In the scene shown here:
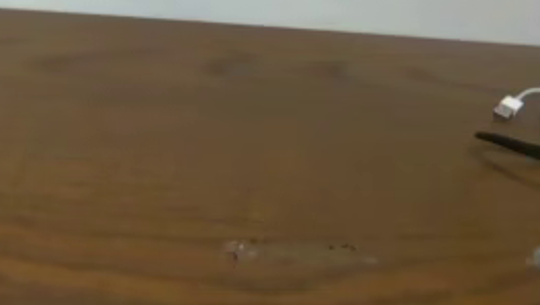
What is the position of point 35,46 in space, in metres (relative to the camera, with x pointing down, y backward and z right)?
(-0.089, -0.537, -0.197)

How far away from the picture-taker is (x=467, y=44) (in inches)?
24.83

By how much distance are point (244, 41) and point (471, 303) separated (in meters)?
0.32

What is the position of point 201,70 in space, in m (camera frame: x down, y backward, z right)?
(-0.066, -0.533, -0.056)

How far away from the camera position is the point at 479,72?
58.3 cm

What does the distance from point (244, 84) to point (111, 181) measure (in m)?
0.16

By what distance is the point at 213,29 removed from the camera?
0.60 meters

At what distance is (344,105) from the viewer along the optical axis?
0.51 m

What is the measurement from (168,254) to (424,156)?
0.654 feet

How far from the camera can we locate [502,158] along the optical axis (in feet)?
1.55

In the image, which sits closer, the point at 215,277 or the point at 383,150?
the point at 215,277

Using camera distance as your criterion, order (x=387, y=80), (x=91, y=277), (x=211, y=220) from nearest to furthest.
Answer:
(x=91, y=277), (x=211, y=220), (x=387, y=80)

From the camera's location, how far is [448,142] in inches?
19.03

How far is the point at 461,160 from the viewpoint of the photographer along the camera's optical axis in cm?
46.4

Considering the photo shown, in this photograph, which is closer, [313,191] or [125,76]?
[313,191]

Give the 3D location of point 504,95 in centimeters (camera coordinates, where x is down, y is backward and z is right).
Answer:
(-4.6, -55.1, 18.4)

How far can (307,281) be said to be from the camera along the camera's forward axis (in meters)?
0.35

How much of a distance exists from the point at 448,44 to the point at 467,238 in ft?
0.92

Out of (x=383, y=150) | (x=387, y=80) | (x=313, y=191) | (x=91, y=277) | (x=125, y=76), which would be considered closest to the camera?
(x=91, y=277)

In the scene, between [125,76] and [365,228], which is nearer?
[365,228]

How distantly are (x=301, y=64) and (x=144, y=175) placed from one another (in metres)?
0.20

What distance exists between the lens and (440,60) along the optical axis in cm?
59.5

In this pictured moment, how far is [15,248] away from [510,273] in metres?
0.27
